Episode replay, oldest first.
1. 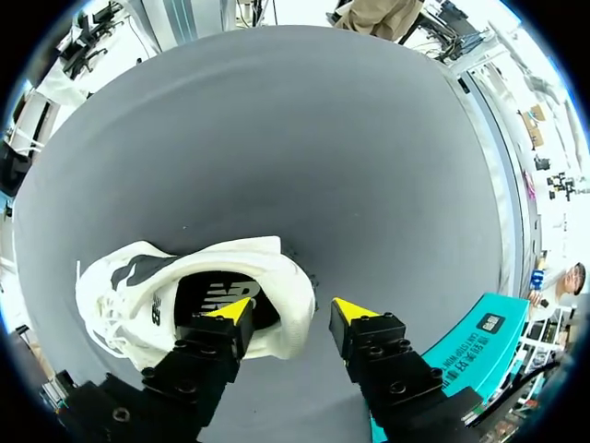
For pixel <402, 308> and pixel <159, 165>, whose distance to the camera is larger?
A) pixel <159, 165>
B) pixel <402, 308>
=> B
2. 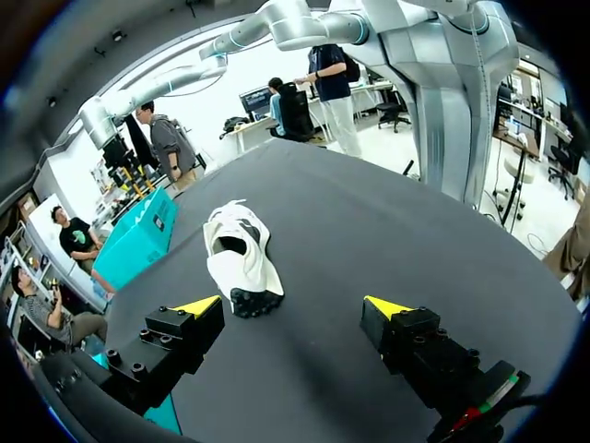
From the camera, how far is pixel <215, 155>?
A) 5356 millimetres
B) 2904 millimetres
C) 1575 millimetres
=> B
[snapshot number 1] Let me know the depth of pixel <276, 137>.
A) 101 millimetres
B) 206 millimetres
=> B
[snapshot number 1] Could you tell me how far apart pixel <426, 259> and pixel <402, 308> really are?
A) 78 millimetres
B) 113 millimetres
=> A
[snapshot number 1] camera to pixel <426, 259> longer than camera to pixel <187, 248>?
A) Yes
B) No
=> A
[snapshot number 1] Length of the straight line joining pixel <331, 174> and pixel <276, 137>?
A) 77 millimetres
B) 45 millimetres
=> A
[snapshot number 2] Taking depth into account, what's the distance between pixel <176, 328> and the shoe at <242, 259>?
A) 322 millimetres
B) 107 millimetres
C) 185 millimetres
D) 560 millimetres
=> C
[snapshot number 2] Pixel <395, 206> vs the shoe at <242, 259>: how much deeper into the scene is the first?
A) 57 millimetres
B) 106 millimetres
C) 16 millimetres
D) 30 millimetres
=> B
